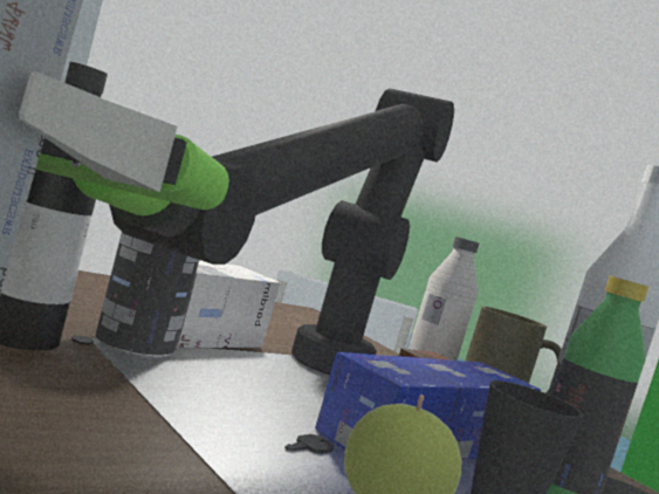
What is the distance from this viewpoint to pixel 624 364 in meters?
0.490

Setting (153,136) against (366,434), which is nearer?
(153,136)

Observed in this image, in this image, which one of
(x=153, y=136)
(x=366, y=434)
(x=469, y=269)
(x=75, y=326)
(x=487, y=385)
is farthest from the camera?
(x=469, y=269)

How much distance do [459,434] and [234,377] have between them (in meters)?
0.207

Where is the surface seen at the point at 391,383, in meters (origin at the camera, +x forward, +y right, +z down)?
(0.468, 0.045, 0.099)

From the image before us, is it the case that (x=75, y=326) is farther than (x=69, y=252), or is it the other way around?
(x=75, y=326)

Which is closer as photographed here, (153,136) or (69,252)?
(153,136)

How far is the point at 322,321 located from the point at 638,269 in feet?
1.066

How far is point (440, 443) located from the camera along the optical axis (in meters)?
0.382

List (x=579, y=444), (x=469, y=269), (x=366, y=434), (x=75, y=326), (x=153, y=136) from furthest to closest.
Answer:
(x=469, y=269)
(x=75, y=326)
(x=579, y=444)
(x=366, y=434)
(x=153, y=136)

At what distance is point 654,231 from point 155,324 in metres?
0.479

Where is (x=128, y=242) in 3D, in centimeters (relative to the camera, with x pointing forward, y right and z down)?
(56.4, -17.6, -0.4)

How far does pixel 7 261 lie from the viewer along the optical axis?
224 mm

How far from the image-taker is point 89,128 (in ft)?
0.789

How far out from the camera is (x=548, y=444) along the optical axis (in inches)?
17.17

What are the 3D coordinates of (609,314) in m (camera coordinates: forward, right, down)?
(0.505, 0.219, 0.053)

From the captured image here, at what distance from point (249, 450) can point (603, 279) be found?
0.382 m

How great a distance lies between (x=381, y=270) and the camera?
698mm

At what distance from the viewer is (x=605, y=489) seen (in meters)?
0.561

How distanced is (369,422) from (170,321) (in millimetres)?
251

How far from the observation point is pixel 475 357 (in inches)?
27.94

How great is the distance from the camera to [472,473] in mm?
519

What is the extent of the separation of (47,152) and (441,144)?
552 millimetres
